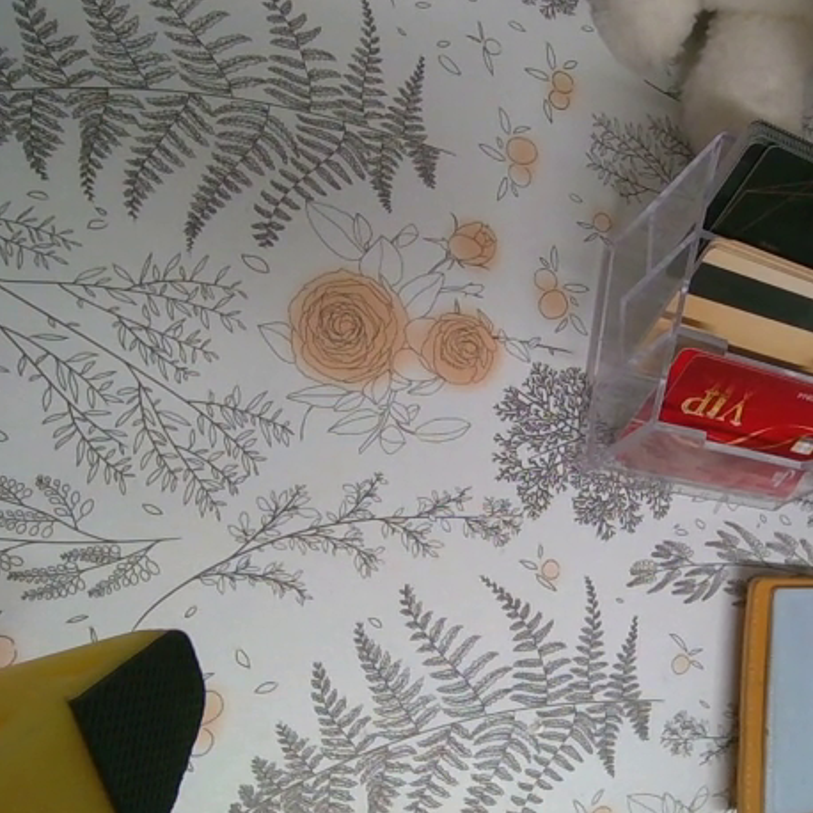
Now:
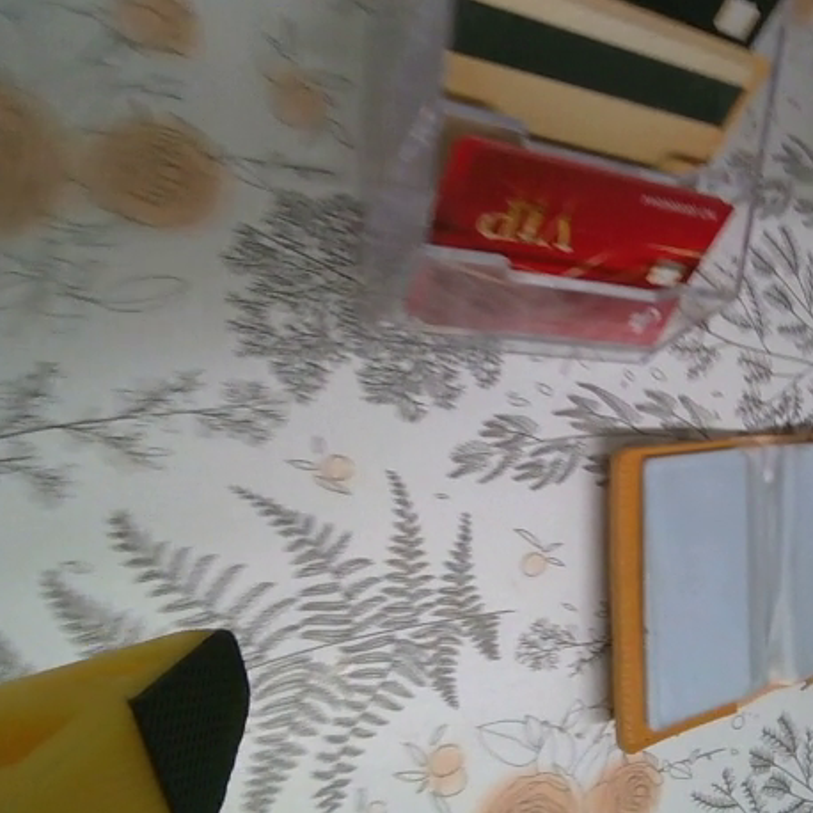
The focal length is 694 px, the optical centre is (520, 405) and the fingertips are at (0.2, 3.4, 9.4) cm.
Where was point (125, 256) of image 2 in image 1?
[434, 403]
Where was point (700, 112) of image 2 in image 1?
out of view
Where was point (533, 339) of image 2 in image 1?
[696, 485]
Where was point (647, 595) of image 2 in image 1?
[769, 701]
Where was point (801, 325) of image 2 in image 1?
out of view
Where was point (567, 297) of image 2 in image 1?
[734, 459]
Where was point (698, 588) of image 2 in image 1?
[809, 703]
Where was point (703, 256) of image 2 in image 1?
out of view
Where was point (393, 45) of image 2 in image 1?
[630, 271]
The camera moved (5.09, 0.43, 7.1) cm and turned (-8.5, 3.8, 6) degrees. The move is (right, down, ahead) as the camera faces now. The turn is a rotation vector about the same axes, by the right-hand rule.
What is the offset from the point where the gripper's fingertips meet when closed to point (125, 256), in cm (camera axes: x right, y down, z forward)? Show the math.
Match in image 1: (434, 403)
Lens distortion: small
Without the rotation = (434, 403) rotated by (8.5, -3.8, -6) degrees = (380, 311)
Shift in x = 380 - 125 = 255 px
Pixels from centre = 380 - 520 = -140 px
Depth = (focal length * move right - pixels from centre * move ahead) / shift = (694 * 5.09 - (-140) * 7.1) / 255 = (3532.46 - (-994)) / 255 = 4526.46 / 255 = 17.8 cm
Right of the camera ≈ -10.3 cm
Down from the camera ≈ -3.9 cm
Offset = (right, down, depth) - fingertips = (-10.3, -3.9, 17.8) - (0.2, 3.4, 9.4) = (-10.5, -7.3, 8.4) cm
If I closed now, would that point be between the fingertips? no
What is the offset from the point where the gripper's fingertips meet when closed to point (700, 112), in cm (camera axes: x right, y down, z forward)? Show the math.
Match in image 1: out of view, so can't triangulate
Estimated depth ≈ 19.0 cm
Right of the camera = (x - centre x) * depth / focal length = (700 - 520) * 19.0 / 694 = 4.9 cm
Down from the camera = (y - centre y) * depth / focal length = (112 - 405) * 19.0 / 694 = -8.0 cm
Offset = (right, down, depth) - fingertips = (4.9, -8.0, 19.0) - (0.2, 3.4, 9.4) = (4.7, -11.4, 9.6) cm
If I closed now, would that point be between the fingertips? no
